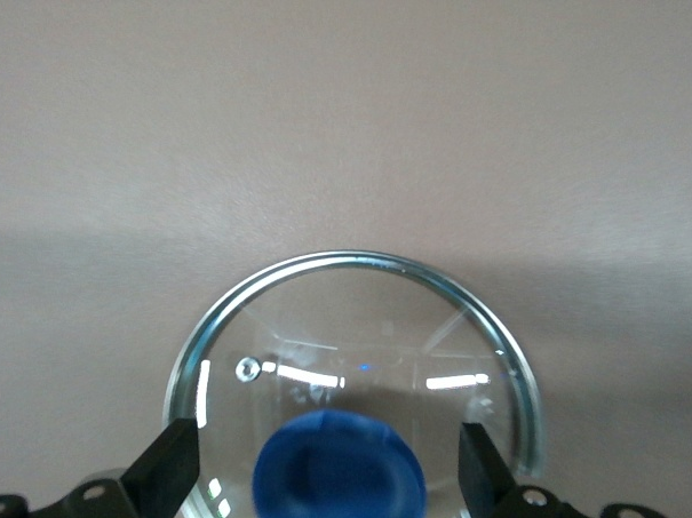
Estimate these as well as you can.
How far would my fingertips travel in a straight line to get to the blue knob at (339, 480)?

Distance is 0.5 inches.

